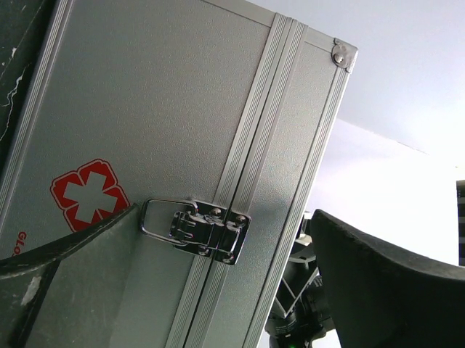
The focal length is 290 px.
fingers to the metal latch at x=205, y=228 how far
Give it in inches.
0.5 inches
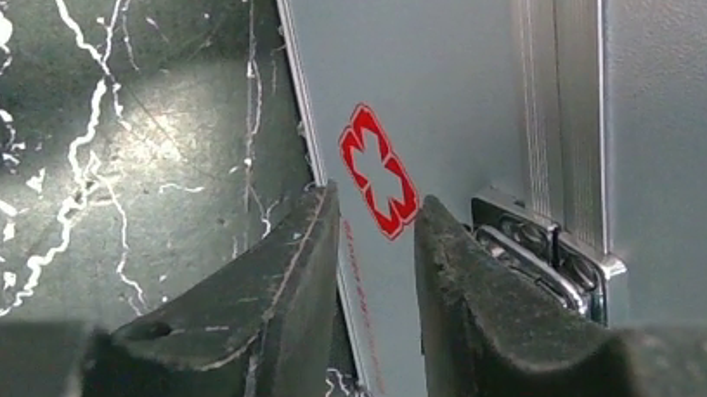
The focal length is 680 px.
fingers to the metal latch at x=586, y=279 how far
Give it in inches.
2.0 inches
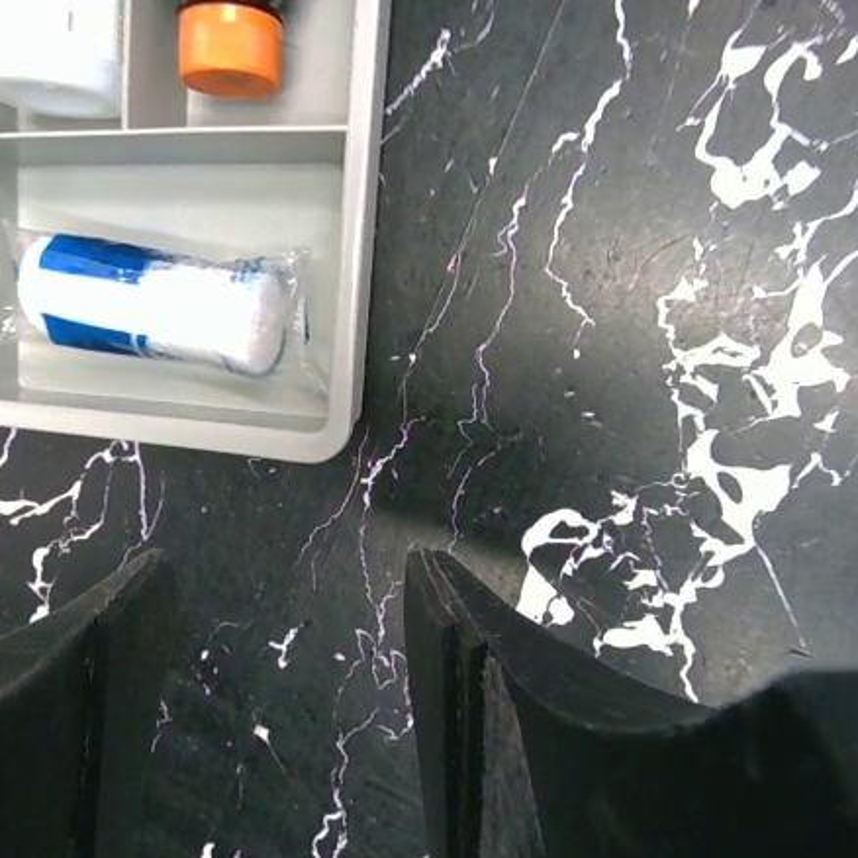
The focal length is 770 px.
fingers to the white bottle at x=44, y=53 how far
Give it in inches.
6.4 inches
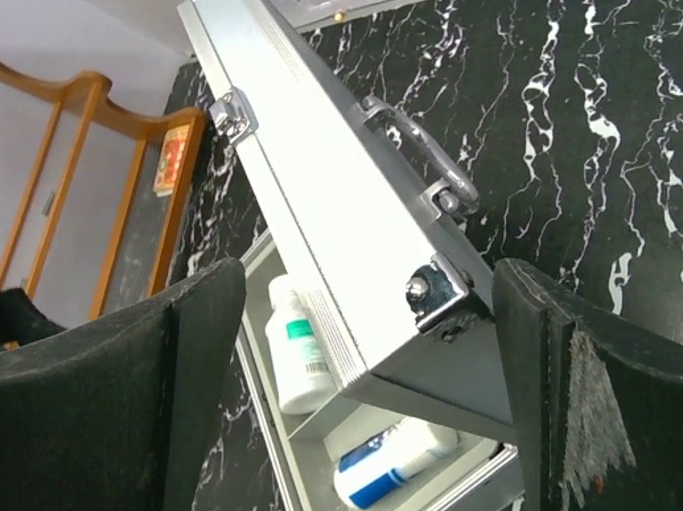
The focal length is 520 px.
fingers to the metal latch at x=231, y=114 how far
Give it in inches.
3.5 inches
